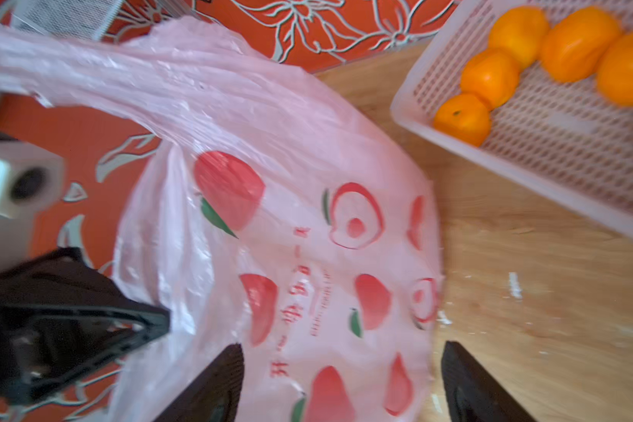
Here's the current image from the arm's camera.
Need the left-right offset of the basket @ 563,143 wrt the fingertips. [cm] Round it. Right: 27 centimetres
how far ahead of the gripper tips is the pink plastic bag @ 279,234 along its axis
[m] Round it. 0.10 metres
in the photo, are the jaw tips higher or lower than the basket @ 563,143 Lower
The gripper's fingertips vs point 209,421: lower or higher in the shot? Higher
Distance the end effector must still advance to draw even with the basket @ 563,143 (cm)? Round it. 26 centimetres
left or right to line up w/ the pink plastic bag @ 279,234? Left
